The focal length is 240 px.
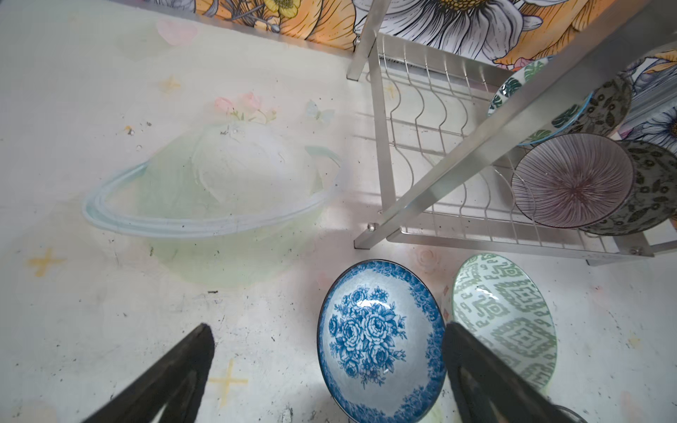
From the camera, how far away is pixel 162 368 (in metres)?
0.07

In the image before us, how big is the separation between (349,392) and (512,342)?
19.5cm

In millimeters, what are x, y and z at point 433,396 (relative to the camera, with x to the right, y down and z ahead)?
(84, 145, 191)

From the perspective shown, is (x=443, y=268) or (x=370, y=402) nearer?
(x=370, y=402)

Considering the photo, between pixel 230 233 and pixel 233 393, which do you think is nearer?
pixel 233 393

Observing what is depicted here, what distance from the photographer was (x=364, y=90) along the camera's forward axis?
1.278 ft

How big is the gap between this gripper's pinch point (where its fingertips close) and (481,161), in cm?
11.8

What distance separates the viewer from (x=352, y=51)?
444mm

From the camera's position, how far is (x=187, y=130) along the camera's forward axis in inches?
11.30

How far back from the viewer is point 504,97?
38.7cm

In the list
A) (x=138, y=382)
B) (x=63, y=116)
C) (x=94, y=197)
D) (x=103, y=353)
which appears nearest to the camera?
(x=138, y=382)

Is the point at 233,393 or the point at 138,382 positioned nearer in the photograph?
the point at 138,382

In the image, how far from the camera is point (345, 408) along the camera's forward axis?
0.17 m

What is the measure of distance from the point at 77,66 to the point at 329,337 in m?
0.41

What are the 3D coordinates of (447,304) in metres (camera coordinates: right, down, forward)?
(0.116, 0.093, 0.235)

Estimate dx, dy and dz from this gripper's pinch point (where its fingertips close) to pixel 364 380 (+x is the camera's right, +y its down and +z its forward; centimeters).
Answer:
(3.2, 10.0, 12.3)

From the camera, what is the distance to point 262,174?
29.0cm

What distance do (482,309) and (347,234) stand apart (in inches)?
7.09

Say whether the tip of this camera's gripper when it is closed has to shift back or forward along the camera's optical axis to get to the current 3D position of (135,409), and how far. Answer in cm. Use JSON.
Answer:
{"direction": "back", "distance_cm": 3.7}

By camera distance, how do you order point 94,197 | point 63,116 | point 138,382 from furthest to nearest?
point 63,116 > point 94,197 > point 138,382

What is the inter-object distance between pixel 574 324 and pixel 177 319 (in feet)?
1.58

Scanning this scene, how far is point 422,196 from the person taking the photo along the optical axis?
6.59 inches

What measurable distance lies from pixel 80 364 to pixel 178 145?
20.4 centimetres

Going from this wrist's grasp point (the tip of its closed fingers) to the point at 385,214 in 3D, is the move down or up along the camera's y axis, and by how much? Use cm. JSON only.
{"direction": "up", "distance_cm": 4.2}

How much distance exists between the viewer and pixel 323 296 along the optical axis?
253mm

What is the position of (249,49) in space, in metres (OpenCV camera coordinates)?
(-0.122, -0.219, 0.362)

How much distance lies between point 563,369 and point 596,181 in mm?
221
